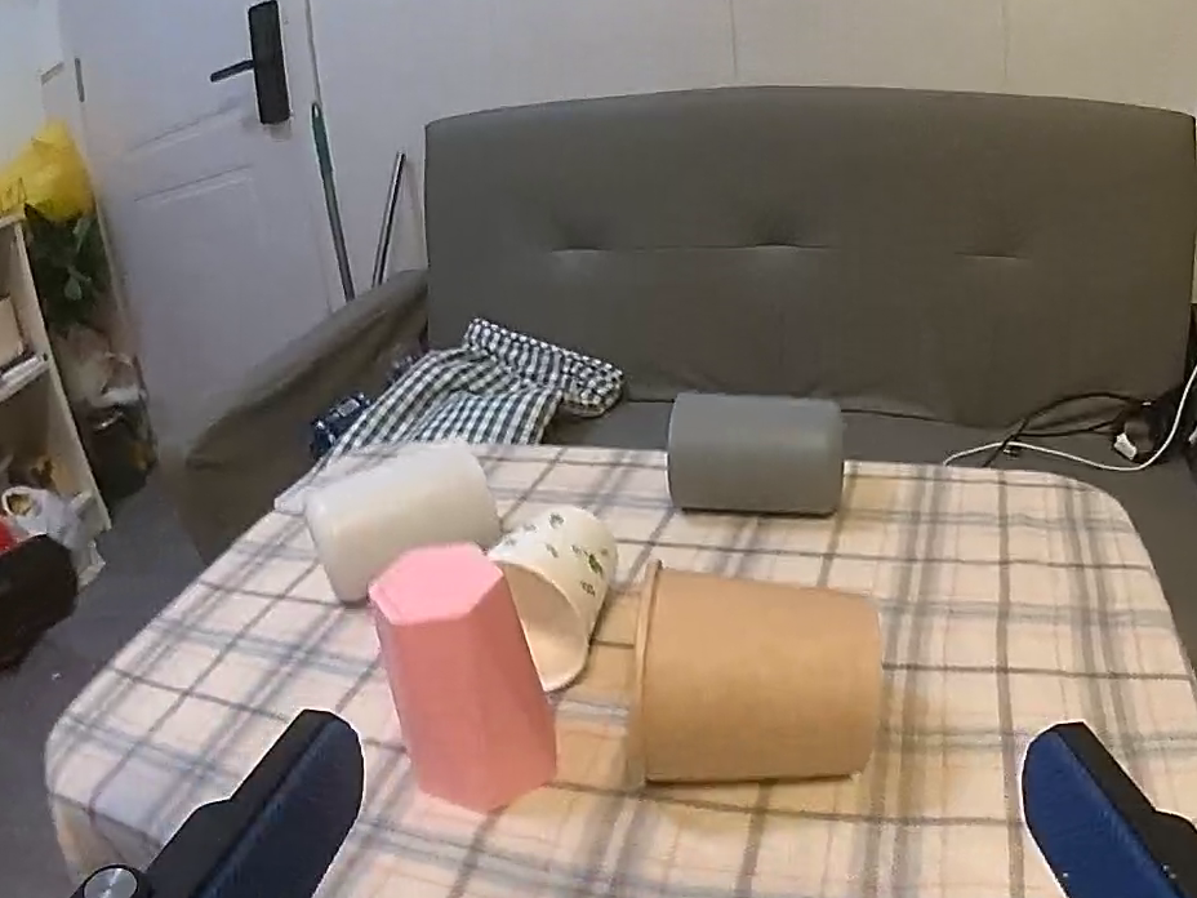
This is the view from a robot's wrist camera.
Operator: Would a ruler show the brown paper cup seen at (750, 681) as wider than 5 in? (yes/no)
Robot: No.
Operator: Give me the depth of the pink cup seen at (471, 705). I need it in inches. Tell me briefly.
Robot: Looks like 10.9 in.
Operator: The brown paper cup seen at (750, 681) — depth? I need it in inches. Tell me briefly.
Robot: Depth: 10.6 in.
